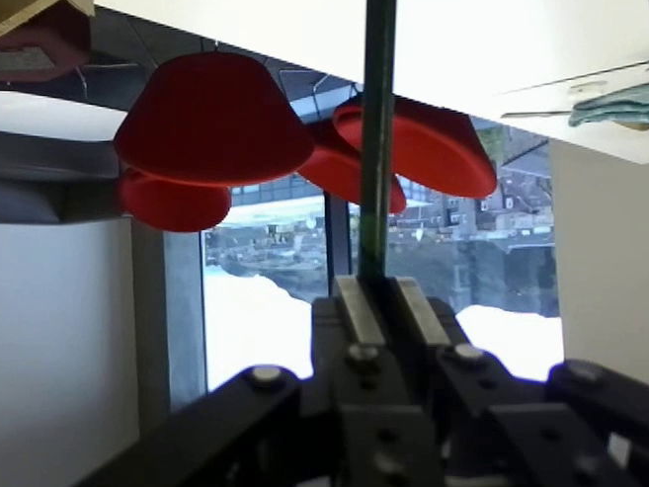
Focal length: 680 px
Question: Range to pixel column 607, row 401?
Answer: About 11.8 cm.

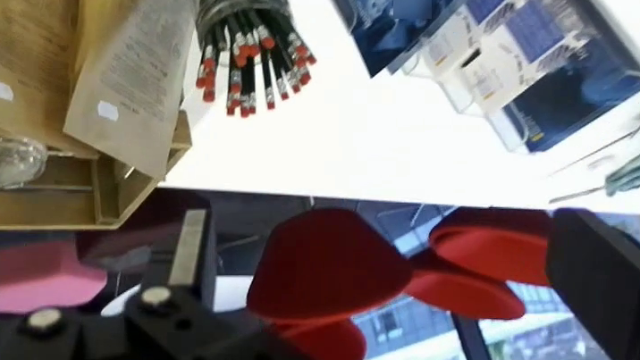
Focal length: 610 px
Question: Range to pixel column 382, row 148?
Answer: About 108.5 cm.

